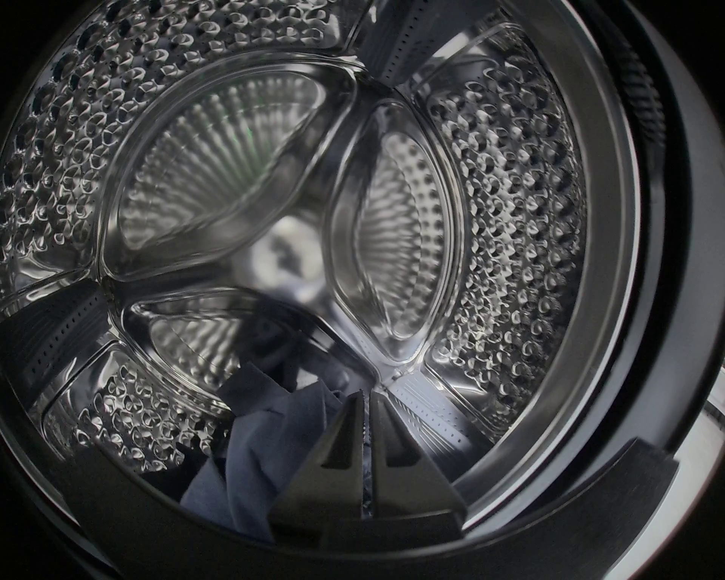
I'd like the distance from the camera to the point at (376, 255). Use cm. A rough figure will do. About 24 centimetres
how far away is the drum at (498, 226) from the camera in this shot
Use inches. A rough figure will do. About 8 inches
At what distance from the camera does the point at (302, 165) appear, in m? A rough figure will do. About 0.16 metres
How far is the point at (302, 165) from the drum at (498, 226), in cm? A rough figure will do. About 24 centimetres
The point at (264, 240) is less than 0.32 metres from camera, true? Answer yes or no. Yes
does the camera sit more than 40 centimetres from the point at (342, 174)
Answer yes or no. No
